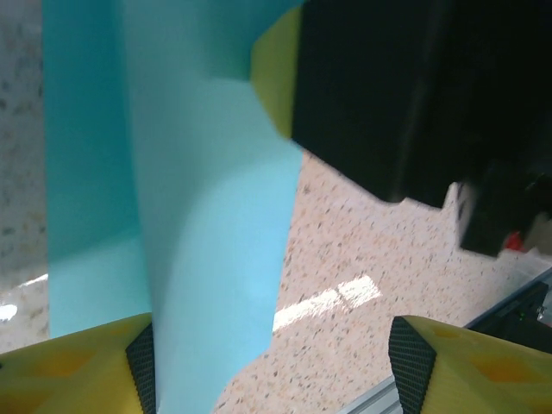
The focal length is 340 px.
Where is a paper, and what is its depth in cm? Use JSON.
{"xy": [158, 122], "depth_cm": 11.3}
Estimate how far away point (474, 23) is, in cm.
7.1
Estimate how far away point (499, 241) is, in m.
0.075
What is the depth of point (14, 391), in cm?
5.8
